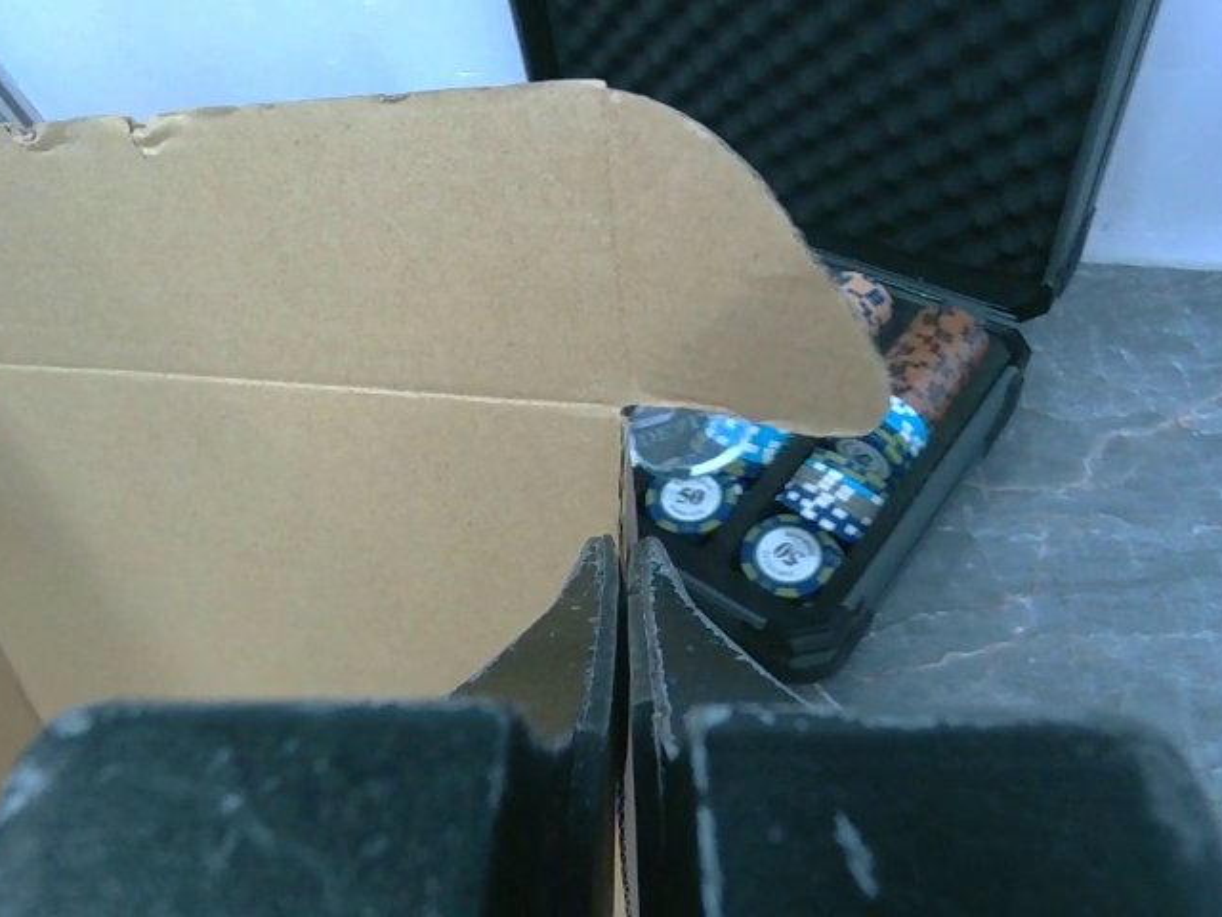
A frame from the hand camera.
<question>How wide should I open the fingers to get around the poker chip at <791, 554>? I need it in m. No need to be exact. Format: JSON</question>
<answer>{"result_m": 0.04}</answer>
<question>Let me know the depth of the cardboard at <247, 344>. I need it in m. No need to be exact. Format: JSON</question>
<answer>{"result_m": 0.17}</answer>
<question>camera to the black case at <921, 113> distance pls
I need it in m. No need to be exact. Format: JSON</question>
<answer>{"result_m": 0.38}</answer>
